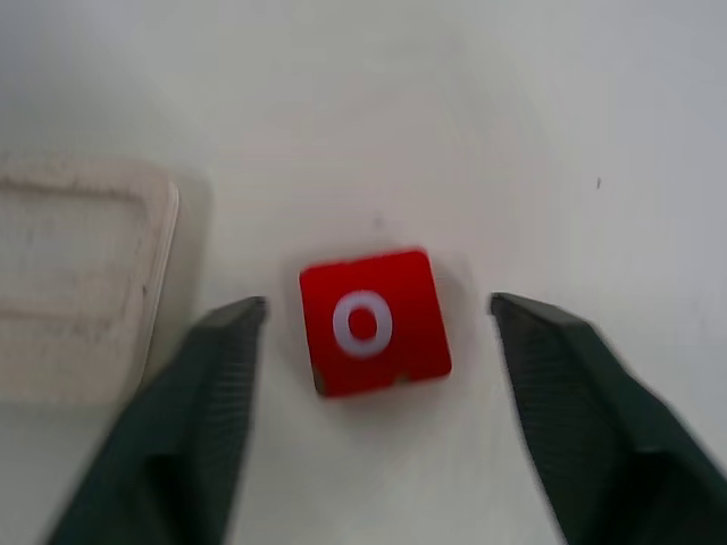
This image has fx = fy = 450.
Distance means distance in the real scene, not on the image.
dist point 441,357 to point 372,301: 22 mm
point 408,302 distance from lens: 116 mm
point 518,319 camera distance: 92 mm
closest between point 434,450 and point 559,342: point 559,342
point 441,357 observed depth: 114 mm
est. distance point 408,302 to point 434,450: 41 mm
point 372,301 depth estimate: 116 mm
